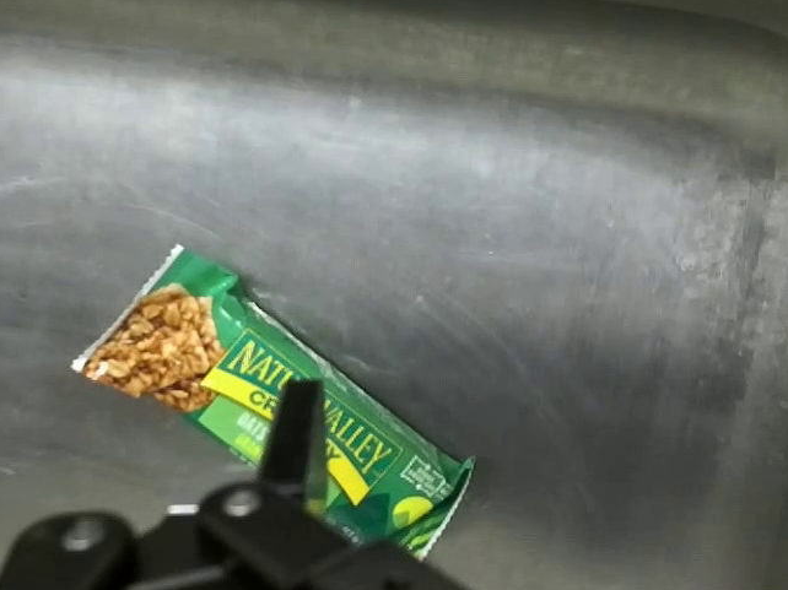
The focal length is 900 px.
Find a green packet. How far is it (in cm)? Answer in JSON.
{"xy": [195, 352], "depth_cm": 29.3}
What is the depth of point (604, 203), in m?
0.30
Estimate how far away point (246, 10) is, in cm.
28.5
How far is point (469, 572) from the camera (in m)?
0.33
